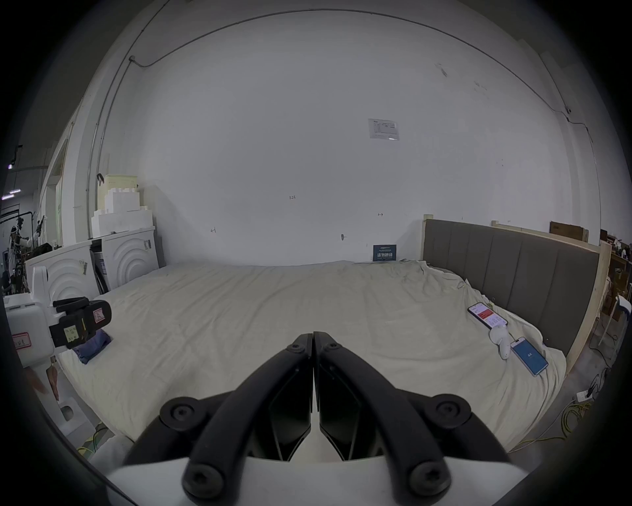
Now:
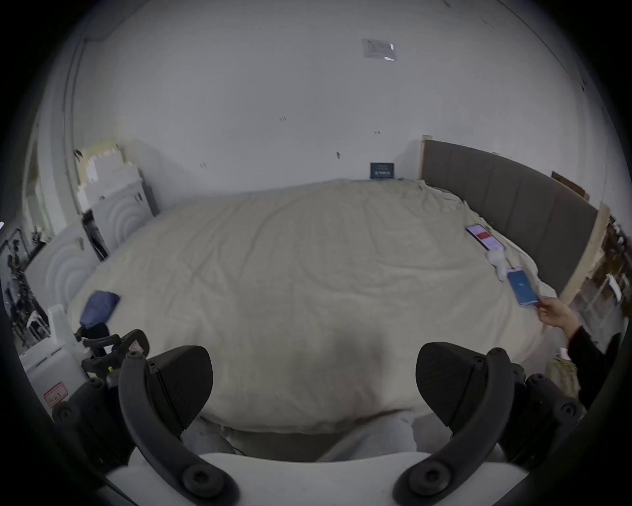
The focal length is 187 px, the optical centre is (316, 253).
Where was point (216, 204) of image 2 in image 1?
[220, 272]
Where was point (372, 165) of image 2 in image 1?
[375, 247]
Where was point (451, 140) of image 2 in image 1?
[451, 216]
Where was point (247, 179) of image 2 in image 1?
[253, 252]
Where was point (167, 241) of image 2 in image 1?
[166, 299]
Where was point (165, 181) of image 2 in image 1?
[176, 236]
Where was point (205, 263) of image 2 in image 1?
[199, 334]
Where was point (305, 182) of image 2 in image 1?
[309, 261]
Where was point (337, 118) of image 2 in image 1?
[344, 200]
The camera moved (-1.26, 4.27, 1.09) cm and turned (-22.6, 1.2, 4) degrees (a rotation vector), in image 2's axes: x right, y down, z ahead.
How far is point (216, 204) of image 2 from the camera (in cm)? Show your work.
Same point in image 1: (220, 272)
Lens distortion: too large to triangulate
Depth by eye ~ 103.1 cm
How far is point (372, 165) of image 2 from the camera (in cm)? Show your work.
Same point in image 1: (375, 247)
Lens distortion: too large to triangulate
Depth by eye ~ 116.2 cm
